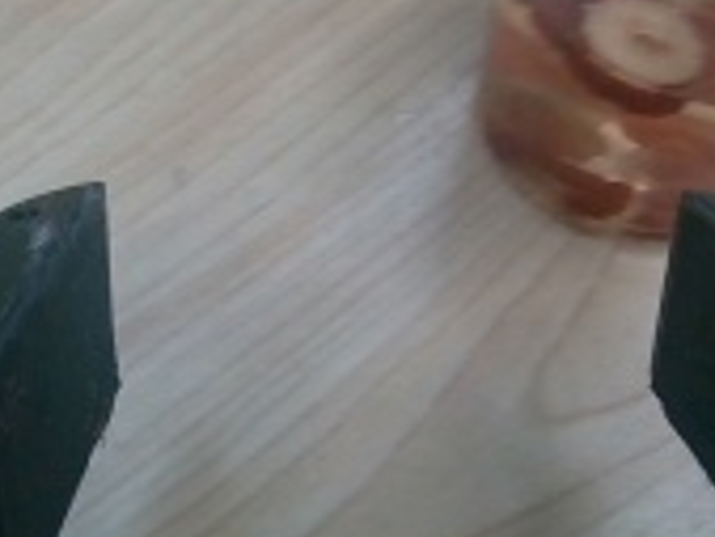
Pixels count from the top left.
> Which of the point at x=137, y=272 and the point at x=484, y=27 is the camera farther from? Use a full sentence.
When the point at x=137, y=272 and the point at x=484, y=27 are compared by camera distance, the farther is the point at x=484, y=27.
> Which is closer: the point at x=581, y=10, the point at x=332, y=112? Use a full sentence.
Of the point at x=581, y=10 and the point at x=332, y=112, nearest the camera position is the point at x=581, y=10.
> what depth is the point at x=602, y=124 at
A rough figure will do. Tell me briefly.
The point at x=602, y=124 sits 12 centimetres from the camera.
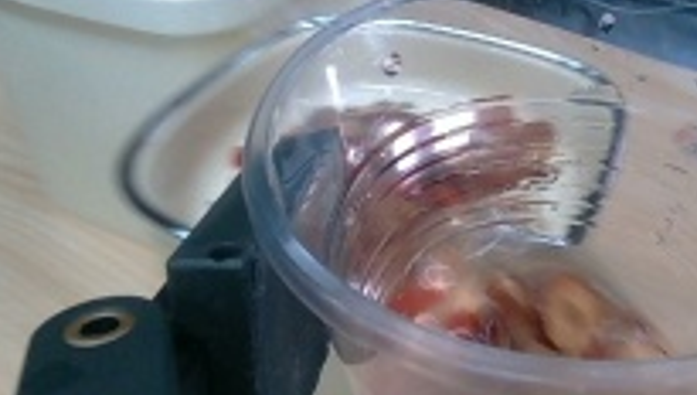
> Which of the point at x=358, y=52 and the point at x=467, y=154 is the camera farther from? Use a full sentence.
When the point at x=358, y=52 and the point at x=467, y=154 are compared by camera distance, the farther is the point at x=467, y=154.
> Which is closer: the point at x=453, y=246, the point at x=15, y=107? Use a full sentence.
Of the point at x=453, y=246 and the point at x=15, y=107, nearest the camera position is the point at x=453, y=246.
> what depth is the point at x=583, y=175 at
A rough figure will do. Tell me briefly.
The point at x=583, y=175 sits 15 centimetres from the camera.
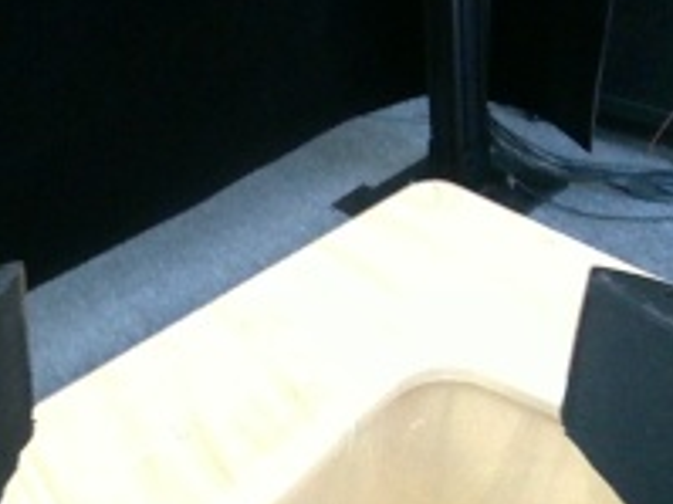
> Which of the point at x=224, y=498 and the point at x=410, y=86 is the camera farther from? Use a full sentence.
When the point at x=224, y=498 and the point at x=410, y=86 are compared by camera distance, the farther is the point at x=410, y=86.
> Which is closer: the point at x=404, y=488, the point at x=465, y=120? Use a full sentence.
Of the point at x=404, y=488 and the point at x=465, y=120, nearest the camera position is the point at x=404, y=488.
> what depth is the point at x=275, y=96 at
A rough figure will do. Tell me briefly.
The point at x=275, y=96 sits 139 centimetres from the camera.
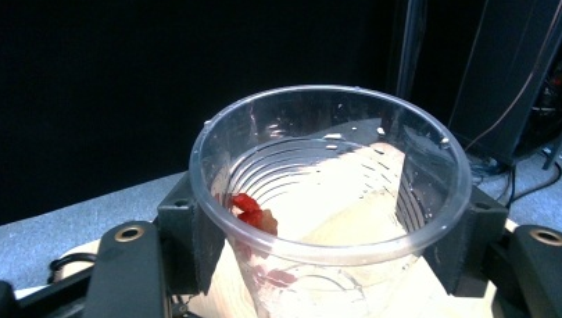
> Which of the point at x=176, y=59 and the point at x=552, y=109 is the camera farther from? Use a full sentence.
When the point at x=176, y=59 and the point at x=552, y=109 are compared by camera distance, the farther is the point at x=552, y=109.
> Which is closer: the point at x=537, y=149, the point at x=358, y=127? Use a full sentence.
Of the point at x=537, y=149 and the point at x=358, y=127, nearest the camera position is the point at x=358, y=127.
> what depth is the point at x=405, y=49 at
A rough figure will do. Tell me briefly.
The point at x=405, y=49 sits 131 centimetres from the camera.
